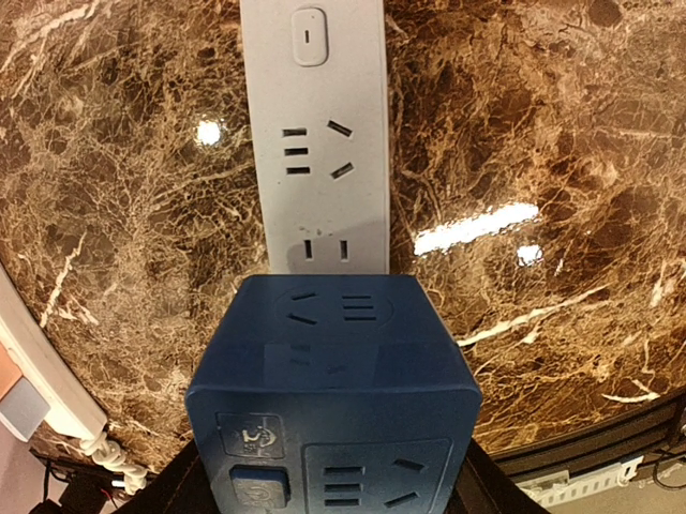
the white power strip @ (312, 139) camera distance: 4.3 in
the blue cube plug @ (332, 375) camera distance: 2.7 in
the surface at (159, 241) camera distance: 6.8 in
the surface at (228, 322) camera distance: 3.4 in
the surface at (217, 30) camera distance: 4.8 in
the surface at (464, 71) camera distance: 4.6 in
